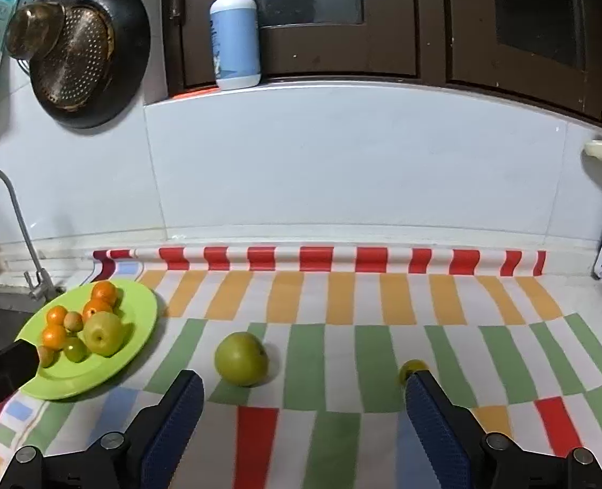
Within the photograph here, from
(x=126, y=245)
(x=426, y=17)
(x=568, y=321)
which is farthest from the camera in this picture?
(x=126, y=245)

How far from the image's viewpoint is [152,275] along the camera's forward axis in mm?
469

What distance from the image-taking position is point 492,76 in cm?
38.4

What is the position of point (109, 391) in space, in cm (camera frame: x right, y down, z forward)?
(-19.6, 14.3, 26.9)

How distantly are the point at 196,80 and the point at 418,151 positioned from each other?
1.093ft

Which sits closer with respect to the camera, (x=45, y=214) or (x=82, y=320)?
(x=82, y=320)

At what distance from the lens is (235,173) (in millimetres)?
430

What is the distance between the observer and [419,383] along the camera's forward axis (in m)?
0.098

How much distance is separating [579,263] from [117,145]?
29.81 inches

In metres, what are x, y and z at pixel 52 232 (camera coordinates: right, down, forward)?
(-0.472, -0.037, 0.499)

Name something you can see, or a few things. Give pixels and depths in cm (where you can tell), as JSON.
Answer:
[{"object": "small green fruit", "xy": [411, 369]}, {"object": "large green apple", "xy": [241, 359], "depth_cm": 26.3}]

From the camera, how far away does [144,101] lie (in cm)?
39.0

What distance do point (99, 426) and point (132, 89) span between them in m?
0.406

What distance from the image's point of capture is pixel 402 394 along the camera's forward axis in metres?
0.265

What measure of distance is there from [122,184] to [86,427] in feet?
1.151

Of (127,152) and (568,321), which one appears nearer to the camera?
(568,321)

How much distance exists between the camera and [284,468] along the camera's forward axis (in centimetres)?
20.5

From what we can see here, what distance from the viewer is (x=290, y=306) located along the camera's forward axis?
391 mm
